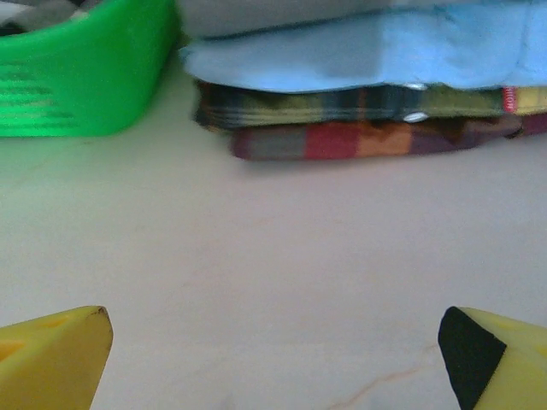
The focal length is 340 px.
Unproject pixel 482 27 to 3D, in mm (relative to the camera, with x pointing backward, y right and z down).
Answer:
(-167, 106, -89)

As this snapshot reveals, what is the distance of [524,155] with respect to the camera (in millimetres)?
213

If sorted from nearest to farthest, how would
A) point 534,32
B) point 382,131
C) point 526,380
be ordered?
point 526,380
point 534,32
point 382,131

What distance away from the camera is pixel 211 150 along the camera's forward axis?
244 millimetres

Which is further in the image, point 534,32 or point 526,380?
point 534,32

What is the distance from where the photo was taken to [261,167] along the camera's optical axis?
9.04 inches

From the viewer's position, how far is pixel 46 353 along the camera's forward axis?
2.72 inches

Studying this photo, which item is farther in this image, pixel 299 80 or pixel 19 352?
pixel 299 80

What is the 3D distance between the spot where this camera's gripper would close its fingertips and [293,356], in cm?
7.4

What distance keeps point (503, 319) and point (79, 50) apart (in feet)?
0.791

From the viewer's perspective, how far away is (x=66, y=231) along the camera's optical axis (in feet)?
0.703

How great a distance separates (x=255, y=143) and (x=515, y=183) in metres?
0.161

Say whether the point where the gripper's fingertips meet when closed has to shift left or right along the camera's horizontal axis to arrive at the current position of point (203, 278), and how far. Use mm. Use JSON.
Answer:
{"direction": "left", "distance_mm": 39}

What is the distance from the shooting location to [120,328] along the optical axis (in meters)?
0.173

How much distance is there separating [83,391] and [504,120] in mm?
261

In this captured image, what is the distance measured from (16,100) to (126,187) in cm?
9.4

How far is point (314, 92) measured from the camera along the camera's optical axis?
207mm

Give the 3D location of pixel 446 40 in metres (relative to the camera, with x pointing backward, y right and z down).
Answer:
(-0.174, 0.091, -0.086)

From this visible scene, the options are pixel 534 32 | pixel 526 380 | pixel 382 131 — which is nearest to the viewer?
pixel 526 380

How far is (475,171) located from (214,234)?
167 millimetres

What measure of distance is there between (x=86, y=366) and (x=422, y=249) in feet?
0.534

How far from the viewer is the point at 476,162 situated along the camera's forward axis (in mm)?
213

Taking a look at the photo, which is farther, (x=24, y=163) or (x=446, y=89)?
(x=24, y=163)

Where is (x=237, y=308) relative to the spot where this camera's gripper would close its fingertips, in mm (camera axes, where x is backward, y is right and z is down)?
(-80, -19, 20)

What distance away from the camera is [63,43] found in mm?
186

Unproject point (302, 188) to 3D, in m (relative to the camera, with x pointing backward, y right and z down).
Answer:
(-0.215, 0.019, -0.011)

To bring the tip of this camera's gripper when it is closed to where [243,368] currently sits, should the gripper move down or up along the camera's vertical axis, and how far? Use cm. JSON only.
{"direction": "down", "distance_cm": 4.3}
